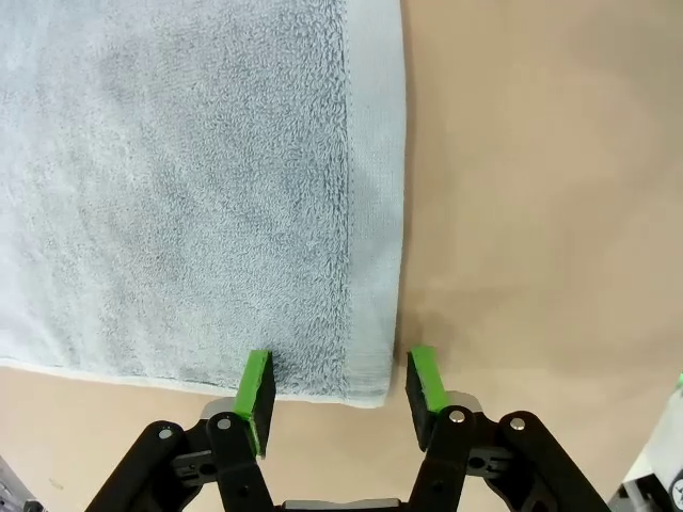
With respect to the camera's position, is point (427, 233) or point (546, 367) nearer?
point (427, 233)

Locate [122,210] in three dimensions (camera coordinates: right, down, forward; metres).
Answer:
(-0.087, -0.022, 0.138)

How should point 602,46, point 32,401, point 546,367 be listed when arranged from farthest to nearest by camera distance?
point 32,401 → point 546,367 → point 602,46

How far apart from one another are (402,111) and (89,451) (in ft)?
0.965

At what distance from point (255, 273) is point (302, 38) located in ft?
0.283

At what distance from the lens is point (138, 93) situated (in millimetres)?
119

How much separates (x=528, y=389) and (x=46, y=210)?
0.784 feet

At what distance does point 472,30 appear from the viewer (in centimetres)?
10.3

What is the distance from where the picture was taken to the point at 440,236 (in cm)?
13.4

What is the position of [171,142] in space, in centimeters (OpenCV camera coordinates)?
(-6.1, -4.4, 12.6)

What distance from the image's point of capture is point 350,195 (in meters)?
0.130

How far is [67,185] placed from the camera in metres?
0.135

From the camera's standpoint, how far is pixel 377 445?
0.592 ft

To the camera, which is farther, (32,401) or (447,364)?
(32,401)

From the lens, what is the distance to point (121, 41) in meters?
0.110

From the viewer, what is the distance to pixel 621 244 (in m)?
0.128

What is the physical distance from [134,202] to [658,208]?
8.37 inches

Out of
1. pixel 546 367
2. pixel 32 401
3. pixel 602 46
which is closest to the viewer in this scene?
pixel 602 46

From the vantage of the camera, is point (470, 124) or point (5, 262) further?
point (5, 262)

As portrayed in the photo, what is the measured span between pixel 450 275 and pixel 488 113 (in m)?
0.060

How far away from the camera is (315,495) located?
205 mm

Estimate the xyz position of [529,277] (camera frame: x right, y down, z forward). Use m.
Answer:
(0.073, 0.005, 0.137)

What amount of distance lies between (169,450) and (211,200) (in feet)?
0.284
